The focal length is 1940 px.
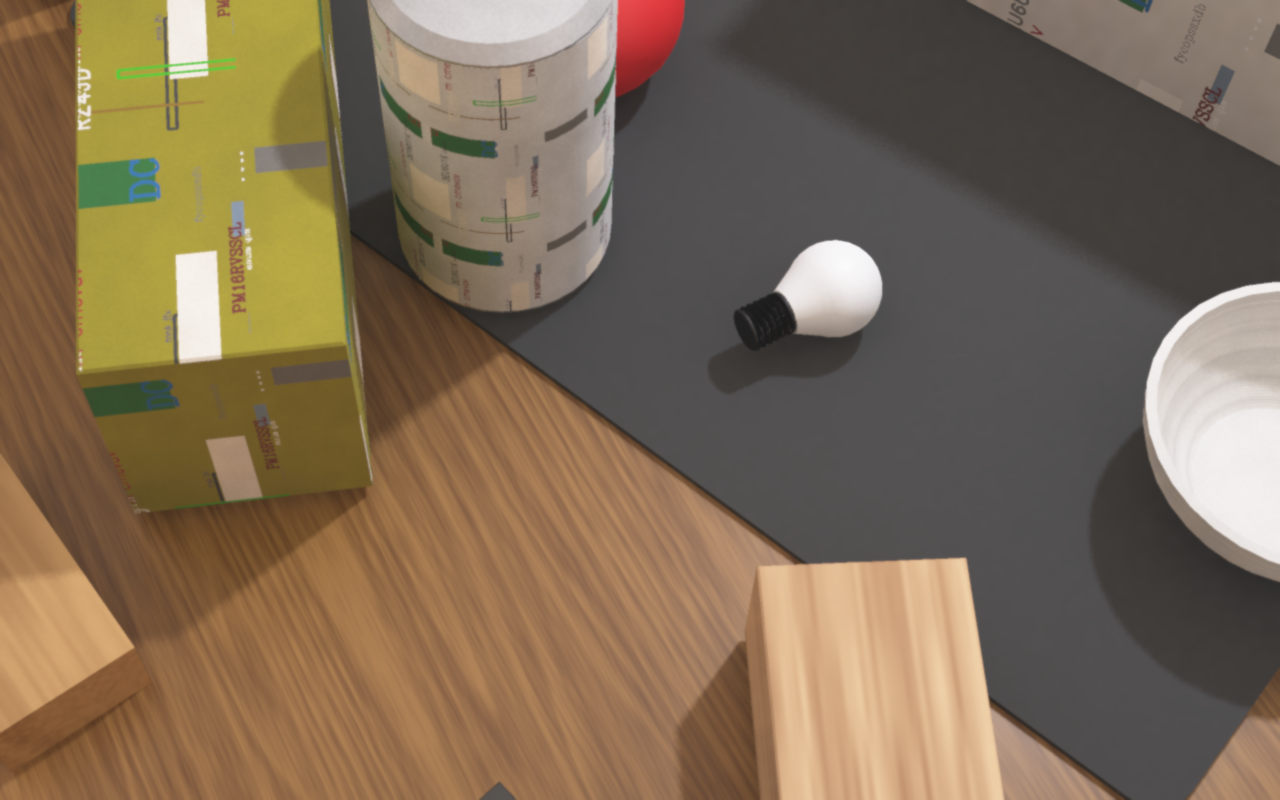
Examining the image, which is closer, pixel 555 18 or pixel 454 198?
pixel 555 18

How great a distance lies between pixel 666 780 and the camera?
0.522 m

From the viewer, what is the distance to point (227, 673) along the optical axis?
53.4cm

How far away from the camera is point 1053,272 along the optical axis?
60.8 cm

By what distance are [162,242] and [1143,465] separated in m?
0.287

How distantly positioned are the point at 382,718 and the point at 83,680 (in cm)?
7.9

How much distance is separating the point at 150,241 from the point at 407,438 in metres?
0.102

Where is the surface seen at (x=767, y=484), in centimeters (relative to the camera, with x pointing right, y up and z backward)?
(3.7, -2.5, -56.6)

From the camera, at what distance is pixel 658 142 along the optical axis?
629mm

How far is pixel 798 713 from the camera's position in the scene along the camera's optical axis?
48.5 centimetres

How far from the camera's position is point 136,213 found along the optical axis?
1.685 feet

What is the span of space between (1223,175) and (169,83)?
0.332 meters

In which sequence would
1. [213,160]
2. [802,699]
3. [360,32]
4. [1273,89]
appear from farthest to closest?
1. [360,32]
2. [1273,89]
3. [213,160]
4. [802,699]

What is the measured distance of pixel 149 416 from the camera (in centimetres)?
51.1

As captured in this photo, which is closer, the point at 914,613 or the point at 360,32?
the point at 914,613

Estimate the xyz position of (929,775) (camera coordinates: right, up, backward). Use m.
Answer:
(0.071, -0.092, -0.478)

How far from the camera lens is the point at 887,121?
63.6cm
